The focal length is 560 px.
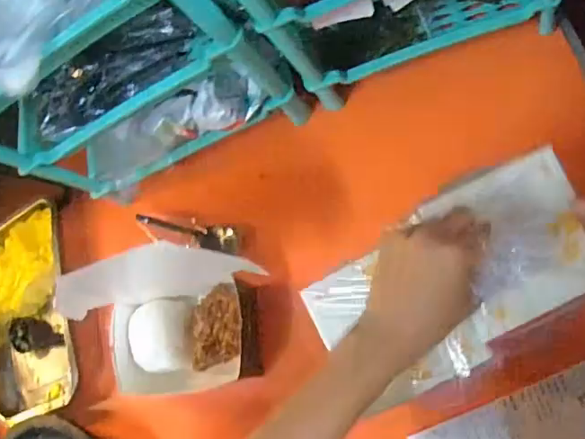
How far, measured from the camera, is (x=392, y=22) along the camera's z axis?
25.80 inches

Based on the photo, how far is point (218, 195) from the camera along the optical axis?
0.723 meters

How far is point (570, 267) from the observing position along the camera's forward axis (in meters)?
0.357

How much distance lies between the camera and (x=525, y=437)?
0.498 metres

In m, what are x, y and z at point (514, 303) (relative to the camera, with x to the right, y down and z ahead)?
(0.155, 0.057, 0.362)

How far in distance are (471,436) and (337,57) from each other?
0.465 m

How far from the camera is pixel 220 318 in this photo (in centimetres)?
63.2

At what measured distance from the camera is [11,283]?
2.580 ft

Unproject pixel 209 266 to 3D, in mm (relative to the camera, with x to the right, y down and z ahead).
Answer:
(-101, 53, 666)

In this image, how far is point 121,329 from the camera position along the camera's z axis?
26.47 inches

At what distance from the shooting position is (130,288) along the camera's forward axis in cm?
67.9

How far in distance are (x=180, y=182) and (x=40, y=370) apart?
0.366m

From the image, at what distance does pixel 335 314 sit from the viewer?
0.400 meters

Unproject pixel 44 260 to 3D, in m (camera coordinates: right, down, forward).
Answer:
(-0.372, 0.039, 0.764)
